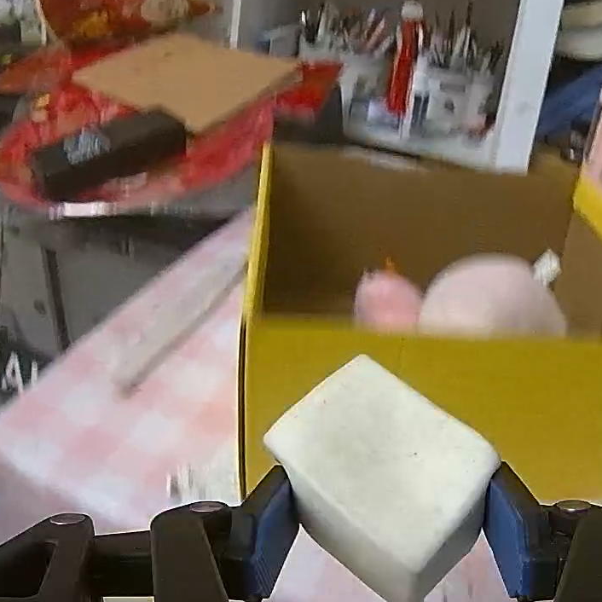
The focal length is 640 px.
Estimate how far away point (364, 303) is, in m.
0.391
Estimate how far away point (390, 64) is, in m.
0.862
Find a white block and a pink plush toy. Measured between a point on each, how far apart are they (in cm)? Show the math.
White block: pixel (390, 476), depth ≈ 13.5 cm
Pink plush toy: pixel (480, 295), depth ≈ 34.9 cm
Offset in the image plane ≈ 6.8 cm
Depth offset = 34.9 - 13.5 = 21.4 cm
Distance = √(offset in the image plane² + depth offset²) = √(6.8² + 21.4²) = 22.5 cm
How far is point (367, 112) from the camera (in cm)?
85.2
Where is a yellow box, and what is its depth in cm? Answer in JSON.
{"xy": [589, 414], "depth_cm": 28.6}
